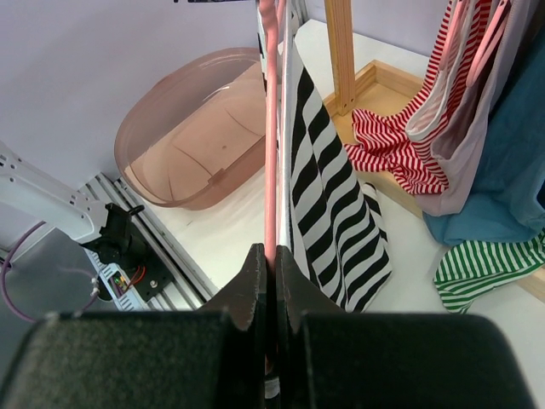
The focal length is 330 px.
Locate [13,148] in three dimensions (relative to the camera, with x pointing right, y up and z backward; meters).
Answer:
(-0.552, 0.125, -0.693)

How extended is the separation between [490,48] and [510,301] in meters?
0.38

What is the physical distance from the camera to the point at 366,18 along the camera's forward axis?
83.7 centimetres

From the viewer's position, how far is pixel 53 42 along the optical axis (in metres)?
0.64

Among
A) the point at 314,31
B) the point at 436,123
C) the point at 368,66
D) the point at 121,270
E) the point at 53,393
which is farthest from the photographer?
the point at 314,31

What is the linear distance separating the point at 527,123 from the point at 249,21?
2.460ft

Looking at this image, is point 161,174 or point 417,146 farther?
point 161,174

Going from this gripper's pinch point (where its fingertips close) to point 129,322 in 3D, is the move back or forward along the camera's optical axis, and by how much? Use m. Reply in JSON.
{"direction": "back", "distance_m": 0.116}

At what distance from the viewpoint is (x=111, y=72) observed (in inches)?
29.12

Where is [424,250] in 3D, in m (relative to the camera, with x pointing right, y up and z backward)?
(0.245, -0.069, -0.547)

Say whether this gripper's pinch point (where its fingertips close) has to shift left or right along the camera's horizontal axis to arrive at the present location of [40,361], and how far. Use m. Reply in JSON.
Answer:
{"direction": "left", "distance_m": 0.020}

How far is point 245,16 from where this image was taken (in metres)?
0.89

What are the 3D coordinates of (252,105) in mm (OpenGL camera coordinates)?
(-59, 258, -837)

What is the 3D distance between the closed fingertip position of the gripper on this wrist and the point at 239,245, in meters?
0.50

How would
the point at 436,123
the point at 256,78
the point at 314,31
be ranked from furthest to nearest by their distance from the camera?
the point at 314,31 > the point at 256,78 > the point at 436,123

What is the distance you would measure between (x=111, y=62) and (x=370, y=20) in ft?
2.06

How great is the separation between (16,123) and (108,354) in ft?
2.76

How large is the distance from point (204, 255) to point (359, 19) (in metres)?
0.71

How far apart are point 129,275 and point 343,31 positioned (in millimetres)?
615

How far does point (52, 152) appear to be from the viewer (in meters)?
0.75

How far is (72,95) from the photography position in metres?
0.71

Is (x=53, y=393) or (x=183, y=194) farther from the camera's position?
(x=183, y=194)

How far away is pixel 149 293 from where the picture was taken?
63.2cm

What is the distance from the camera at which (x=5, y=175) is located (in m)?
0.42

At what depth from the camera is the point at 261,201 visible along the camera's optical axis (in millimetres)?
683

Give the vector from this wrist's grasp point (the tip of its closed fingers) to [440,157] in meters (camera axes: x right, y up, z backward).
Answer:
(0.188, 0.077, -0.225)
